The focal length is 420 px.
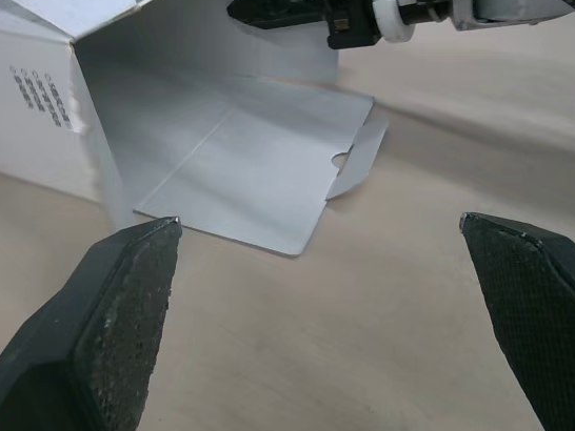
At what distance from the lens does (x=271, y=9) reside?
234 mm

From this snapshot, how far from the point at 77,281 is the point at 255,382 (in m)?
0.091

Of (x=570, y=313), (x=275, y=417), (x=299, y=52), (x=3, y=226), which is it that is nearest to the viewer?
(x=570, y=313)

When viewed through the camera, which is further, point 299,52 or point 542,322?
point 299,52

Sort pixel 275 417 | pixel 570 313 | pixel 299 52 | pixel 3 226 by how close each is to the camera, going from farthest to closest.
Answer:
pixel 299 52
pixel 3 226
pixel 275 417
pixel 570 313

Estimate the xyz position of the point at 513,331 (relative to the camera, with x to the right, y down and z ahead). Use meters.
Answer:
(0.044, 0.023, 0.079)

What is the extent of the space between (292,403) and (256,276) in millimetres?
54

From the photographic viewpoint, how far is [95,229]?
0.194m

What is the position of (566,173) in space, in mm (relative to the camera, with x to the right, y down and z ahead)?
(152, -23, 219)

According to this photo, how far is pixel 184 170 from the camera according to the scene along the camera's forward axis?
225 millimetres

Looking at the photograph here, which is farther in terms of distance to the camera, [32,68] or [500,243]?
[32,68]

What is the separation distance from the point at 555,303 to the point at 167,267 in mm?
75

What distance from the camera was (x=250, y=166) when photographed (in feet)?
0.742

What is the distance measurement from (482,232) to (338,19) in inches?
6.80

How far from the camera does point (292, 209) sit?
0.202 meters

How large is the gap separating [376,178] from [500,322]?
140 millimetres

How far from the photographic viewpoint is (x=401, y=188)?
21.2cm

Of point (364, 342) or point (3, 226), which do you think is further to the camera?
point (3, 226)

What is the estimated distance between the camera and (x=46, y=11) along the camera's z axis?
0.144 meters

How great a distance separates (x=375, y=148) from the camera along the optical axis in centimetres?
23.7

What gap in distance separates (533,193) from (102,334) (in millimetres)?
214

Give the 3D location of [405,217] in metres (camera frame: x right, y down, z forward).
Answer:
(0.057, 0.001, 0.197)

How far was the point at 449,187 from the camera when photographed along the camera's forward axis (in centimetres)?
21.2
